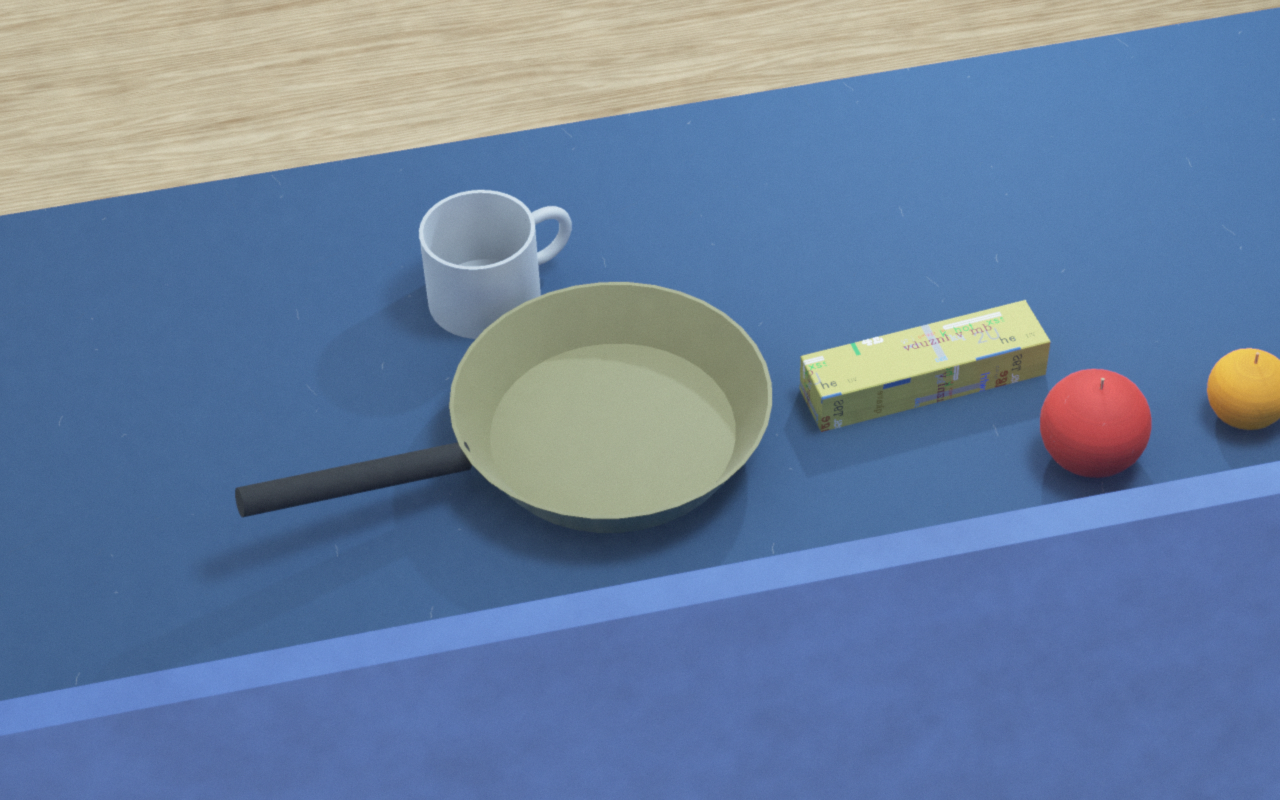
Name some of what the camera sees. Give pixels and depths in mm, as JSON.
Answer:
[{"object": "box", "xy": [923, 365], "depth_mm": 1782}, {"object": "mug", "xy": [483, 242], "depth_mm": 1910}]

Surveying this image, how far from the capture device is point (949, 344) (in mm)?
1796

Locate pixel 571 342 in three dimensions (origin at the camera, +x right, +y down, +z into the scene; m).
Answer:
(-0.053, -0.045, 1.849)

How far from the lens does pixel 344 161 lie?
6.614ft

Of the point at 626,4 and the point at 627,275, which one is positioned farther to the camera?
the point at 626,4

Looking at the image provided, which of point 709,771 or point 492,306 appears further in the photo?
point 492,306

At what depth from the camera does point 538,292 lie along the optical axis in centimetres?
188.1

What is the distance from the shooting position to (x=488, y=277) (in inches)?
71.63

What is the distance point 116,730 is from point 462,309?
0.772 metres

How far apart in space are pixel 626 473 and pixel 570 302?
6.23 inches

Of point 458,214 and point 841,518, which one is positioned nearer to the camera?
point 841,518

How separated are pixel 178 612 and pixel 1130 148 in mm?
882

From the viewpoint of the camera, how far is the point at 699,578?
1151 millimetres

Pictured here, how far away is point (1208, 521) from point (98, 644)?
83.5 centimetres

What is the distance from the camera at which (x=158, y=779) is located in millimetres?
1150

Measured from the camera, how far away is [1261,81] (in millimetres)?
2052

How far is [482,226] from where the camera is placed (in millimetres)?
1897

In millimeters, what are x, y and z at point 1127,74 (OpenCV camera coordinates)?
(424, -283, 2064)
